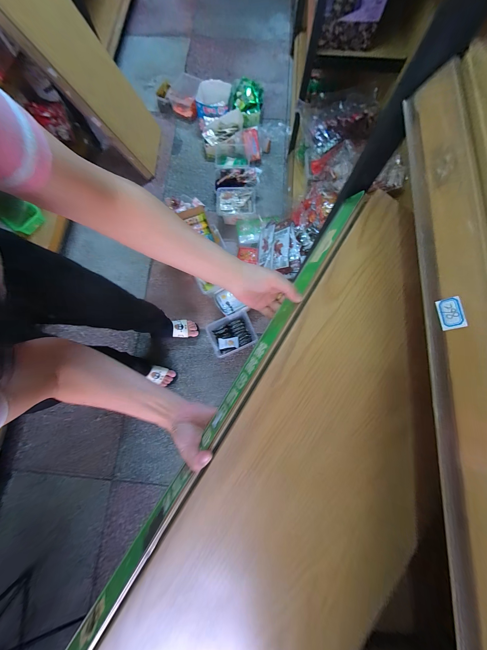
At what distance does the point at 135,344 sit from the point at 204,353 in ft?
1.146

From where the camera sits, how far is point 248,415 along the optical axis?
30.7 centimetres

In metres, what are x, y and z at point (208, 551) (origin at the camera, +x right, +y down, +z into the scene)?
(-0.050, 0.326, 0.307)

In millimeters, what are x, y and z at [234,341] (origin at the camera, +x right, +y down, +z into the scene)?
(-41, 78, 987)

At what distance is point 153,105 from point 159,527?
1.853 m

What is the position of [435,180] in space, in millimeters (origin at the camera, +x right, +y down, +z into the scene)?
(169, -127, 186)

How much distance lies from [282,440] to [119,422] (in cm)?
96.6

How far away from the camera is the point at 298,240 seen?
0.861m

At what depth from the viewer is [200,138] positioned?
1211mm

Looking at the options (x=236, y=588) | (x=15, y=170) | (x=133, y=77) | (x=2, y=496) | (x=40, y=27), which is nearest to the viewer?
(x=15, y=170)

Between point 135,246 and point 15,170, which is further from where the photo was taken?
point 135,246

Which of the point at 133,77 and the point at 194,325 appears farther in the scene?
the point at 133,77

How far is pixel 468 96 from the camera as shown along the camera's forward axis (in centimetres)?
18.4

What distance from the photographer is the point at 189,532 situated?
0.303 m

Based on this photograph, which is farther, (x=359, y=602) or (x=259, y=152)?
(x=259, y=152)

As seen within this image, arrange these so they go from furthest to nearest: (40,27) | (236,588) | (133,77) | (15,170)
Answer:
1. (133,77)
2. (40,27)
3. (236,588)
4. (15,170)

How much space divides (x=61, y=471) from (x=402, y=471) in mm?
1342

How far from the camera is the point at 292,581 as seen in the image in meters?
0.308

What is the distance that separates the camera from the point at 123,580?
0.307 metres

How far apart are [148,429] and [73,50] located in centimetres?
151.0

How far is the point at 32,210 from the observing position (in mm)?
983

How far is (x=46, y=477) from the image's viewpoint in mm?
980

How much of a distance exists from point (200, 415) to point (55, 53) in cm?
130.6
